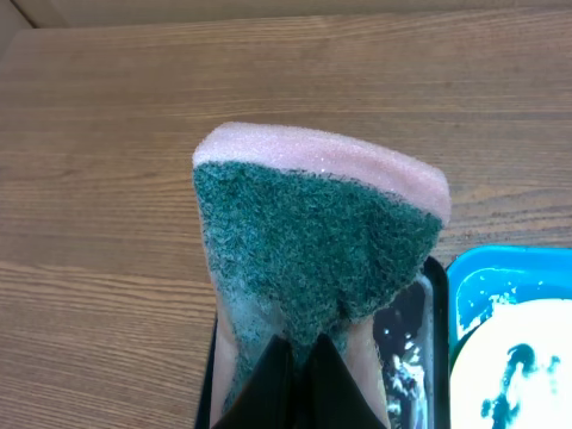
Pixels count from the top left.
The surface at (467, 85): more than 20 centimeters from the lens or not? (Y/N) Y
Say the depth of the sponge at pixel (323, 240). ~9.2 centimeters
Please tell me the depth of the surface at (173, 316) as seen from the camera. ~37.3 centimeters
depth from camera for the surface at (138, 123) ~48.9 centimeters
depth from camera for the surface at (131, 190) ~44.6 centimeters
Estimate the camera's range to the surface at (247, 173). ~8.9 centimeters
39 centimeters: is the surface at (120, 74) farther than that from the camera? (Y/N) Y
